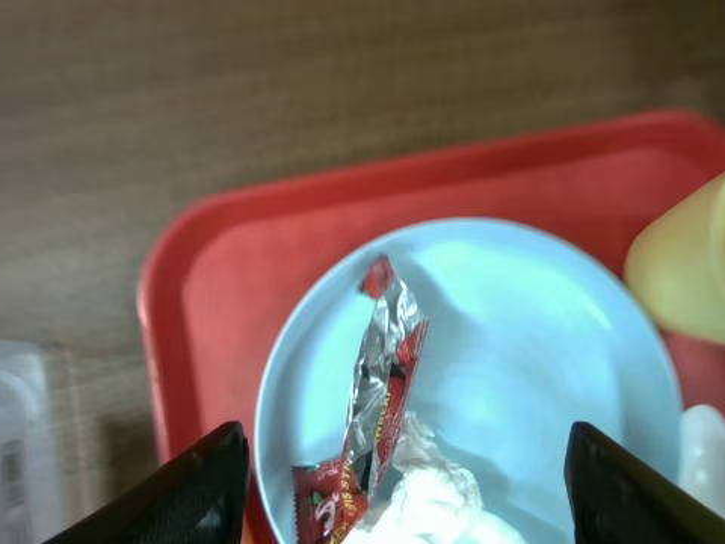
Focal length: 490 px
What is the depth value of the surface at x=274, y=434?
~22.0 centimetres

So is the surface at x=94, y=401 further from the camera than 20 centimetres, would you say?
yes

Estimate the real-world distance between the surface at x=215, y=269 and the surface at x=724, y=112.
~27.4 centimetres

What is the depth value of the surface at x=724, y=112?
~23.9 centimetres

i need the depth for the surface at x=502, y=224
~21.8 centimetres

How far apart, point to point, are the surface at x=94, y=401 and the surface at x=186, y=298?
~6.5 centimetres

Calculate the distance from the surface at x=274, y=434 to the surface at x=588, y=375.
~14.6 centimetres

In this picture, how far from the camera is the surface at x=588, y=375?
~22.0 centimetres

